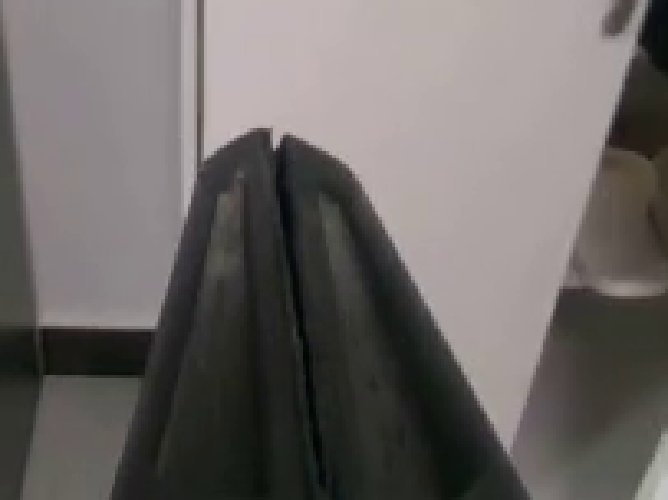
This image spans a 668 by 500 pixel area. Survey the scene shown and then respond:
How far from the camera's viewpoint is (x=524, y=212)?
0.65 meters

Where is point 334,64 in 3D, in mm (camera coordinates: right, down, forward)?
(-1, -97, 573)

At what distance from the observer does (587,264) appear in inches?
31.15

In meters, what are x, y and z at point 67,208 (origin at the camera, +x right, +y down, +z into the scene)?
(-0.239, -0.037, 0.953)

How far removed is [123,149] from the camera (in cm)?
91.5

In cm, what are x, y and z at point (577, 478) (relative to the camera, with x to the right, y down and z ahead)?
(19.3, 18.4, 91.9)

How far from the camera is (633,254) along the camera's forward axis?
2.645 feet

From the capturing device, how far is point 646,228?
83.3cm

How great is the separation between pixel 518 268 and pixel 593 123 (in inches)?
4.40

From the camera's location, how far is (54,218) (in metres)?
0.96

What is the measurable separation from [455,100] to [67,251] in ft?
1.66

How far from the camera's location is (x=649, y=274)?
79.3 centimetres

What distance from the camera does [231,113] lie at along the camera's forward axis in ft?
1.92

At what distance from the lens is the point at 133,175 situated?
3.070 feet
